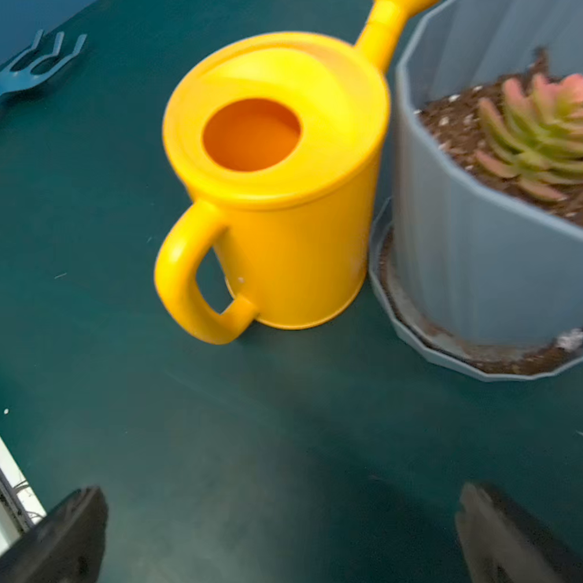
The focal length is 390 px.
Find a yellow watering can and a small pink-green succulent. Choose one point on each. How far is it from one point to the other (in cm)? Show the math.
Yellow watering can: pixel (277, 115), depth ≈ 17.5 cm
Small pink-green succulent: pixel (554, 130), depth ≈ 16.5 cm
Difference across the image ≈ 11.8 cm
Depth difference = 17.5 - 16.5 = 1.0 cm
Total distance = √(difference across the image² + depth difference²) = √(11.8² + 1.0²) = 11.8 cm
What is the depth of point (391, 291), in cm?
24.8
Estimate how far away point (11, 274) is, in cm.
29.6
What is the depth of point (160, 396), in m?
0.24
